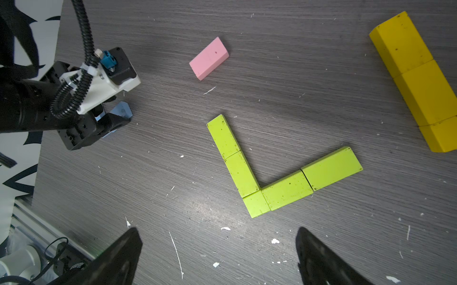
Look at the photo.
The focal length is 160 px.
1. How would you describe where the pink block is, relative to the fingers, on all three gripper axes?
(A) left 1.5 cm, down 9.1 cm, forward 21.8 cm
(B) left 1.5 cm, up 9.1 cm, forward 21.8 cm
B
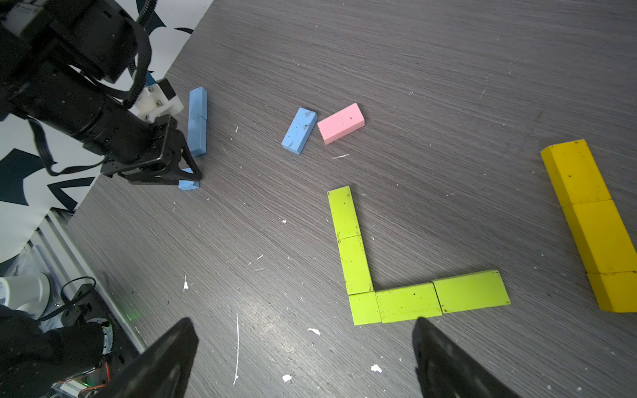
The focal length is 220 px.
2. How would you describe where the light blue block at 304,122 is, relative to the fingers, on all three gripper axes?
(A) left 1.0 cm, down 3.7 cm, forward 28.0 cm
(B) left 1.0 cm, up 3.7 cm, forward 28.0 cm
B
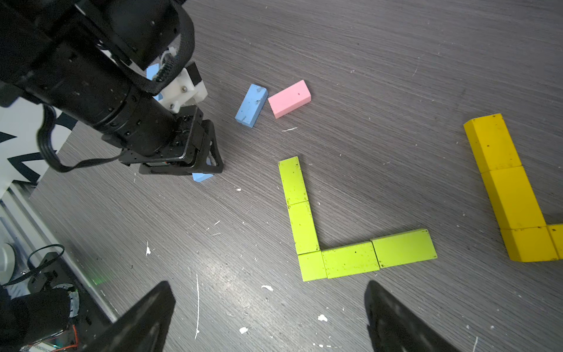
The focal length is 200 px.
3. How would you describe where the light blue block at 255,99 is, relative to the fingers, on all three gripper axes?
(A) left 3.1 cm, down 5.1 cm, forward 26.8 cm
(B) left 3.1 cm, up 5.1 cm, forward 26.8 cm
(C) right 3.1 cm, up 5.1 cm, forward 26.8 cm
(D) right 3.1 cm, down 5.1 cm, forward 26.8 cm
B
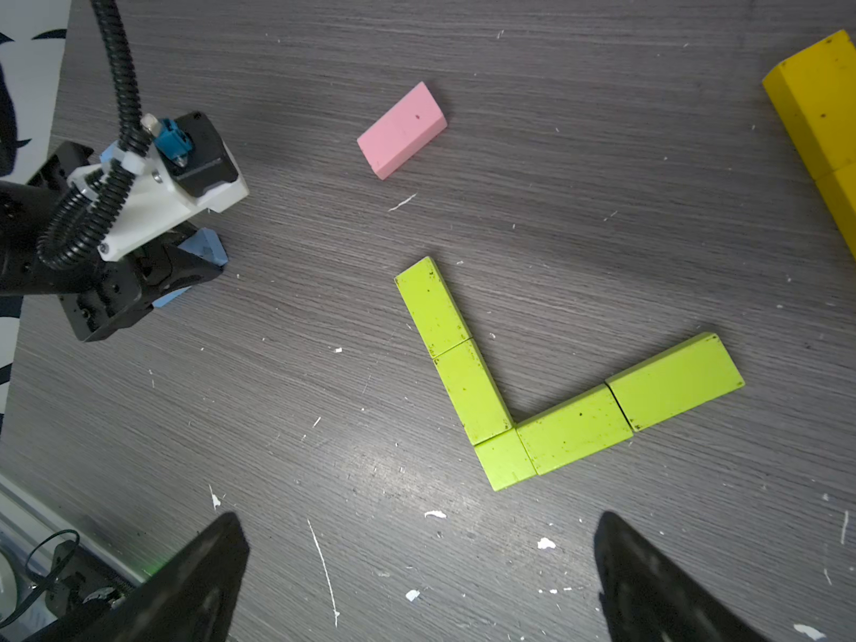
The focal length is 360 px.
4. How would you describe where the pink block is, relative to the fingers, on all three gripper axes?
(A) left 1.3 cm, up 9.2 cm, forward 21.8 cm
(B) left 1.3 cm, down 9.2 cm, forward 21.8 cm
A
